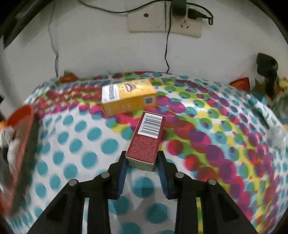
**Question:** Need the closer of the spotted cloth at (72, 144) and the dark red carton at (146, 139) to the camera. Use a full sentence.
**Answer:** When the spotted cloth at (72, 144) and the dark red carton at (146, 139) are compared by distance to the camera, the closer is the dark red carton.

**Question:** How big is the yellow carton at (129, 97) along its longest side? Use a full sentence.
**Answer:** In the real world, the longest dimension of the yellow carton at (129, 97) is about 8.6 cm.

